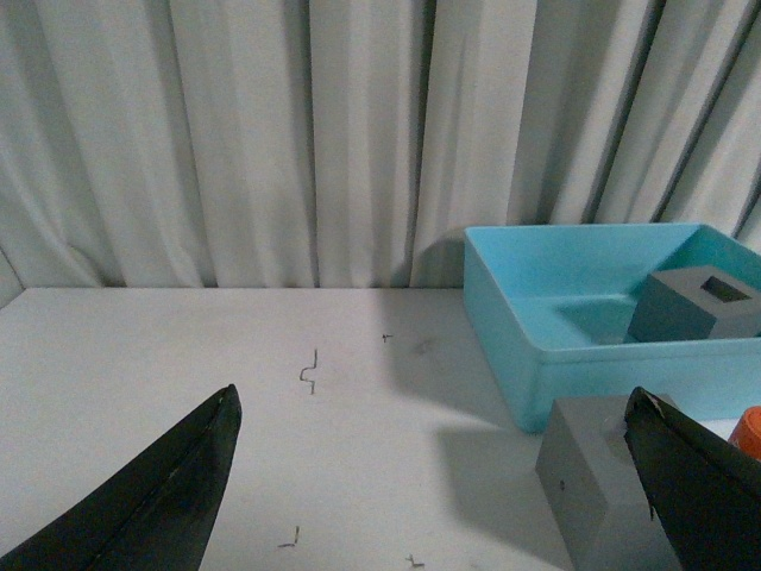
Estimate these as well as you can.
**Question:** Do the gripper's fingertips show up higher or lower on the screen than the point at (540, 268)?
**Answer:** lower

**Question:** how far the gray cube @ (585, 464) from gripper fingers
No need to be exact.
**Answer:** ~25 cm

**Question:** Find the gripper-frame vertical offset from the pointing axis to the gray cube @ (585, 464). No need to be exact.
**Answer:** down by 18 cm

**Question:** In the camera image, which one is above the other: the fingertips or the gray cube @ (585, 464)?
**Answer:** the fingertips

